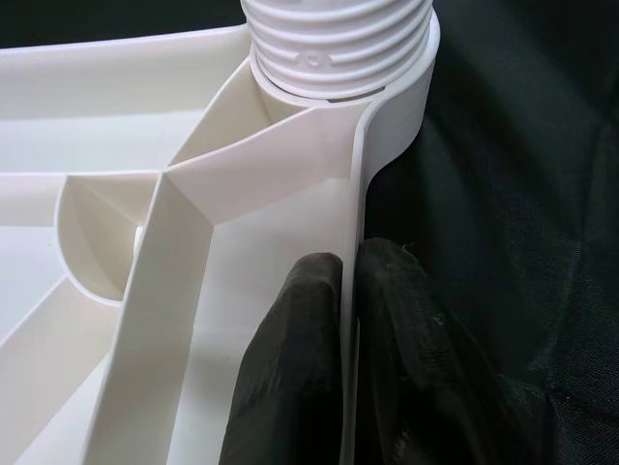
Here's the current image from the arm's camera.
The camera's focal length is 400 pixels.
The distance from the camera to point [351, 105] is 10.6 centimetres.
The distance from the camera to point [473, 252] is 12.1 centimetres.
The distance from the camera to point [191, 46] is 13.6 centimetres.
